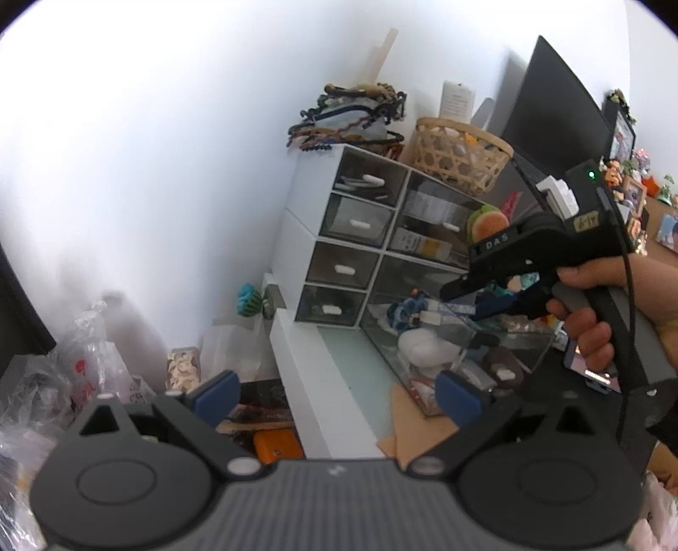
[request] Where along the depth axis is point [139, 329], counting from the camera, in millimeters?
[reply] Approximately 427 mm.
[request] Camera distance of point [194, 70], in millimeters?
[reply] Point [194, 70] sits about 295 mm away.
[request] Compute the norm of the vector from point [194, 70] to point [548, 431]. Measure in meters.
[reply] Somewhere around 0.471 m.
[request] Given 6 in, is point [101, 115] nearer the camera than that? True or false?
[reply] false
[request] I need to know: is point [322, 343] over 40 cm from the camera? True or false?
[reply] false
